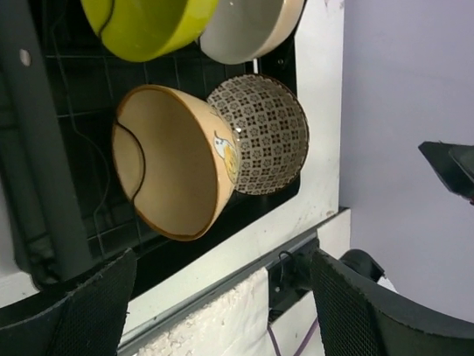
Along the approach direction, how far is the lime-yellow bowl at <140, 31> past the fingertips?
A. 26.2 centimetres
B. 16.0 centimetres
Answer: B. 16.0 centimetres
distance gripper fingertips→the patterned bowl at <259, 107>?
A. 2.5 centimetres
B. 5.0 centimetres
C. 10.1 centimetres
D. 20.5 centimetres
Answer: D. 20.5 centimetres
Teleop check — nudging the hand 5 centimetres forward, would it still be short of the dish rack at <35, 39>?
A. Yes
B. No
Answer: A. Yes
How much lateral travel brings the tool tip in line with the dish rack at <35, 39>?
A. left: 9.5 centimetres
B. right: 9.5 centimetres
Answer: A. left: 9.5 centimetres
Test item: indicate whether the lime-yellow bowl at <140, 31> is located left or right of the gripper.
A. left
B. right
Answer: A. left
